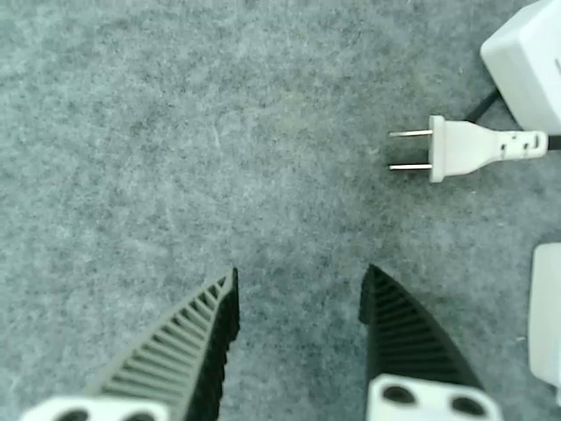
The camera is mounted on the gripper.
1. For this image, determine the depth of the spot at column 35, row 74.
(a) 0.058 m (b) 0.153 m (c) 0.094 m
(b)
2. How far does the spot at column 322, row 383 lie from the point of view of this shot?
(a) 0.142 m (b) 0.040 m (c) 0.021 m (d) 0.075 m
(a)
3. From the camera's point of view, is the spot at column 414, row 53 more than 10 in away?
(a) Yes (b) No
(b)
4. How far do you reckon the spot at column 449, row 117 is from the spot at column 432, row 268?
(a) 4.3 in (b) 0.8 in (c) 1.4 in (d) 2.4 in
(d)
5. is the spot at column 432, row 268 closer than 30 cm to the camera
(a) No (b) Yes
(b)
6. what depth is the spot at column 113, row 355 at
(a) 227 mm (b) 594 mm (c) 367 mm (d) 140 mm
(d)
